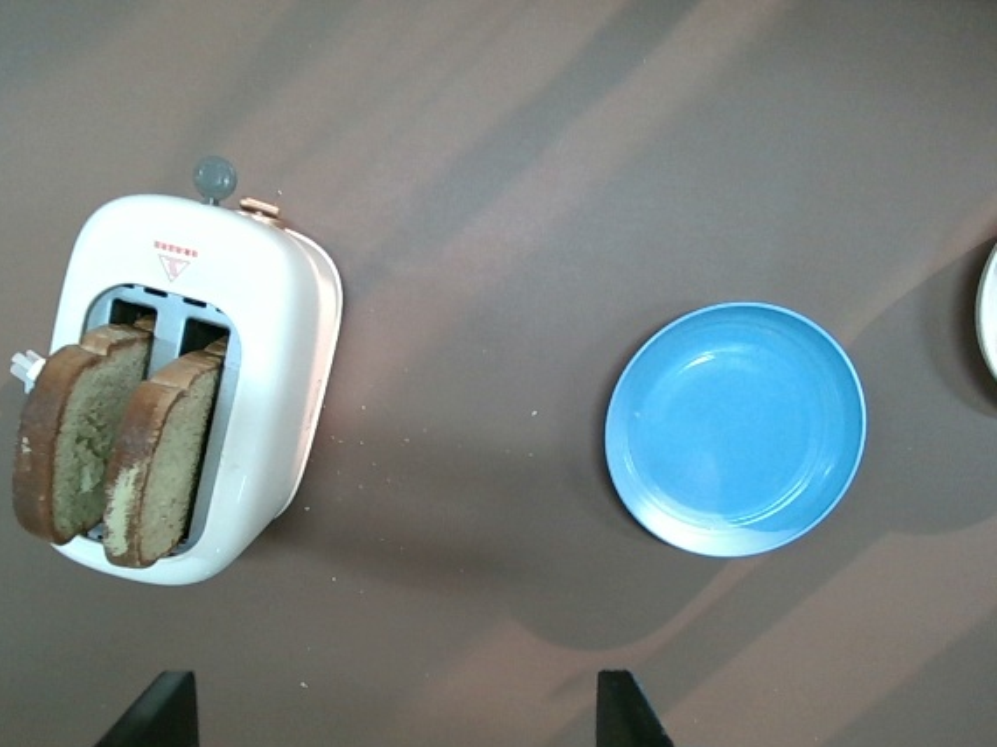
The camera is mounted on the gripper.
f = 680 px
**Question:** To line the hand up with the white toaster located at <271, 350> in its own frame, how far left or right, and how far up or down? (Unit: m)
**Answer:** Shift 0.085 m to the left and 0.086 m up.

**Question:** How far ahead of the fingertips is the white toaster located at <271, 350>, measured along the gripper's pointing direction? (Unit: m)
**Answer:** About 0.221 m, forward only.

